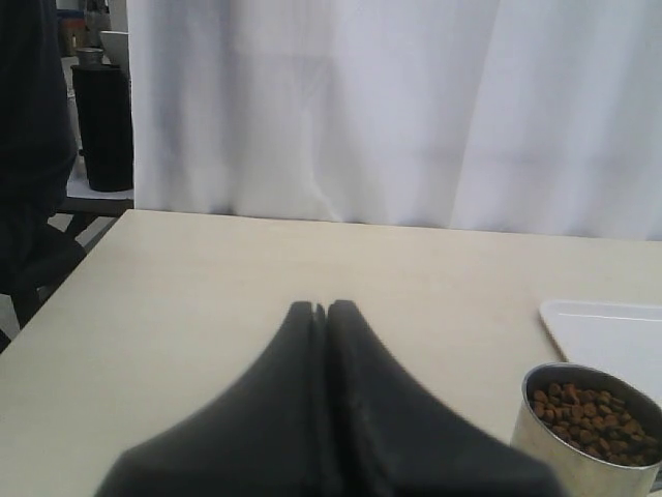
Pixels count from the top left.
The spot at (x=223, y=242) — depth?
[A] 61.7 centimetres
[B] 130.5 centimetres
[A] 61.7 centimetres
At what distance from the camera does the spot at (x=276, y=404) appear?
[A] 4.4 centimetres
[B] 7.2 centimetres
[B] 7.2 centimetres
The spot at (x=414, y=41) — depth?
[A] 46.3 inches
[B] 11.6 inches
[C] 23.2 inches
[C] 23.2 inches
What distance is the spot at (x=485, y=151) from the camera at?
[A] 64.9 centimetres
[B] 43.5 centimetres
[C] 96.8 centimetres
[A] 64.9 centimetres
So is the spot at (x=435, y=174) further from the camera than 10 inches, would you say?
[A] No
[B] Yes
[B] Yes
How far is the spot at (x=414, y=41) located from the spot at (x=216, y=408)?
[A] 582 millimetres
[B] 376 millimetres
[A] 582 millimetres
